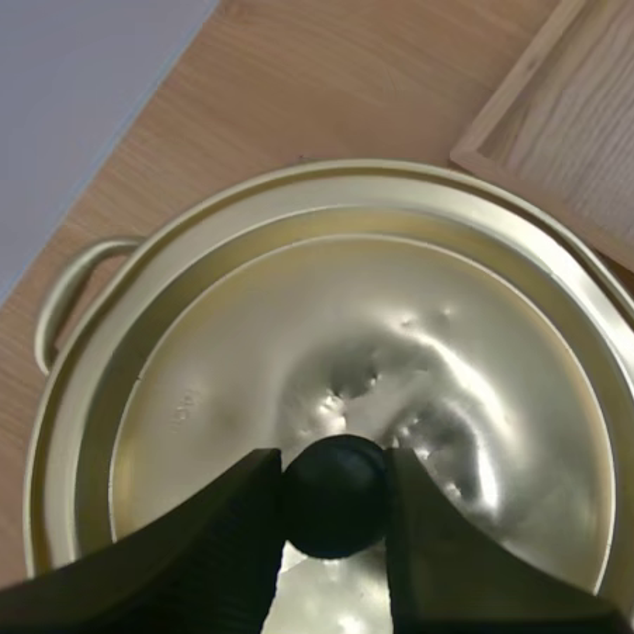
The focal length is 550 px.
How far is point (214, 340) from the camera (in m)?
0.148
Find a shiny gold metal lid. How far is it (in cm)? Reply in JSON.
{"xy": [397, 339], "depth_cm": 14.5}
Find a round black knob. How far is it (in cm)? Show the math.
Pixel: (336, 503)
Opposite edges: (335, 436), (335, 558)
Span in pixels = 558 − 436 = 122 px
True span ≈ 2.7 cm
Distance = focal length × true span ÷ span in pixels = 550 × 2.7 ÷ 122 = 12.2 cm
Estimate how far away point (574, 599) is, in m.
0.058
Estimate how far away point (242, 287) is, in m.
0.149
